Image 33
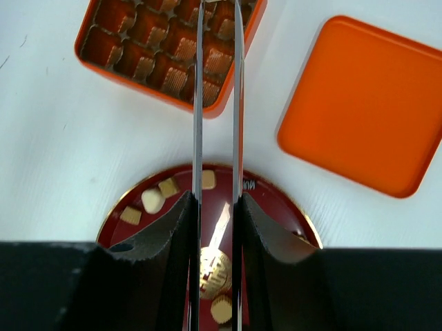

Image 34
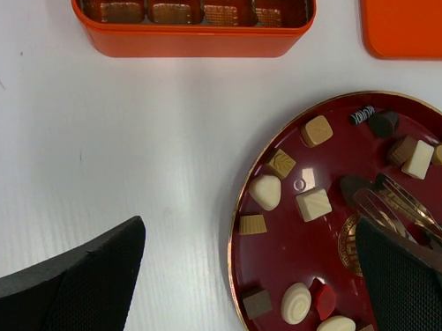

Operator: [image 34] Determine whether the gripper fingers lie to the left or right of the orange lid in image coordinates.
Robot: Left
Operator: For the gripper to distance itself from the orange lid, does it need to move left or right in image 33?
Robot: Left
